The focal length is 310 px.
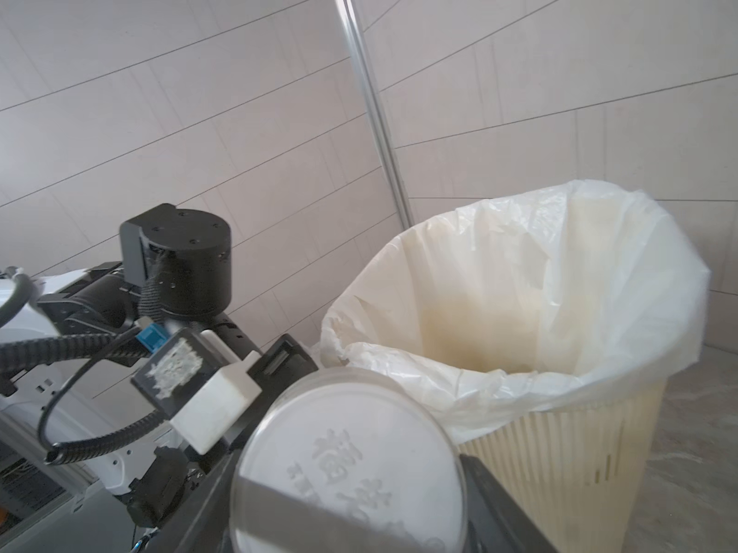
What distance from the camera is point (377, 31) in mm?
706

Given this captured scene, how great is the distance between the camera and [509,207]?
349 mm

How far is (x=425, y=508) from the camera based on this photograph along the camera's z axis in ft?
0.265

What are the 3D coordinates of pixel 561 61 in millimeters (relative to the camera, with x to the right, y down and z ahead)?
(268, -280, 470)

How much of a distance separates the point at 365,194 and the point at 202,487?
0.848 m

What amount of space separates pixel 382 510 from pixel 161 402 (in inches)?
4.50

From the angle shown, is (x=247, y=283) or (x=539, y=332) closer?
(x=539, y=332)

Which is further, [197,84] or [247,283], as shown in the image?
[247,283]

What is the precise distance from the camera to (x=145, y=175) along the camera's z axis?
639 mm

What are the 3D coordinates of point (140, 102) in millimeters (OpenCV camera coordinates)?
(-462, -325, 614)

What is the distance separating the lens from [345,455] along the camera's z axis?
8.1 centimetres

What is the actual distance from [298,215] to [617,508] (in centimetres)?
74.8

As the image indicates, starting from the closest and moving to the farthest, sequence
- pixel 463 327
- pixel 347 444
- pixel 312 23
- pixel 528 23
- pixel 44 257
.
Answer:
pixel 347 444, pixel 463 327, pixel 528 23, pixel 44 257, pixel 312 23

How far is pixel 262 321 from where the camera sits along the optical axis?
811 mm

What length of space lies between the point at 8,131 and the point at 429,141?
2.675 feet

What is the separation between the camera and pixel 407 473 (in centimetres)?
8.1

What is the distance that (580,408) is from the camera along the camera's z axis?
0.163 metres
